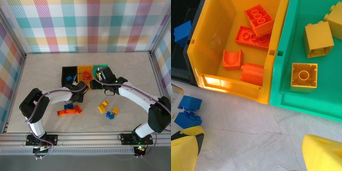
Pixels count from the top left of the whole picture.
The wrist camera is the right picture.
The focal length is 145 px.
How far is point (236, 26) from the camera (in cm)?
27.6
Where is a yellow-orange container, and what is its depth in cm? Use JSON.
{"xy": [237, 88], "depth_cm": 21.2}
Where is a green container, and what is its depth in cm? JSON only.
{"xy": [307, 102], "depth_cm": 18.2}
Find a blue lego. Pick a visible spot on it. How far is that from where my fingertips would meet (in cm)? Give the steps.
Where the fingertips would meet: at (248, 142), depth ≈ 9.3 cm
Blue lego: at (182, 33), depth ≈ 27.1 cm
Forward = object depth - fingertip depth = 27.1 - 9.3 = 17.8 cm
Right of the fingertips ≈ -12.3 cm
Down from the fingertips ≈ -14.0 cm
Straight-line distance = √(forward² + right² + down²) = √(17.8² + (-12.3)² + (-14.0)²) = 25.8 cm
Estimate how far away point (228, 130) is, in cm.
24.7
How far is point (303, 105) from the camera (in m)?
0.185
